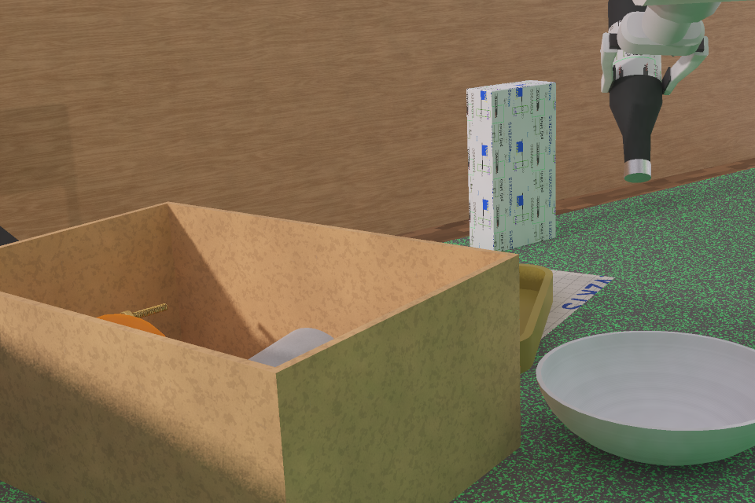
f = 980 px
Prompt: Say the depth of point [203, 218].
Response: 70.6 centimetres

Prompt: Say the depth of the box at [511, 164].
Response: 97.6 centimetres

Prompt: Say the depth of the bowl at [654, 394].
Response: 62.9 centimetres

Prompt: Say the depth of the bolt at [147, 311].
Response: 64.3 centimetres

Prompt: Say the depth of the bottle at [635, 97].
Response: 111.8 centimetres

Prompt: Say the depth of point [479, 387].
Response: 53.7 centimetres

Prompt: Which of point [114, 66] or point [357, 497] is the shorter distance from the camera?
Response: point [357, 497]

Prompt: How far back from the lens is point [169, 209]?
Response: 72.7 centimetres

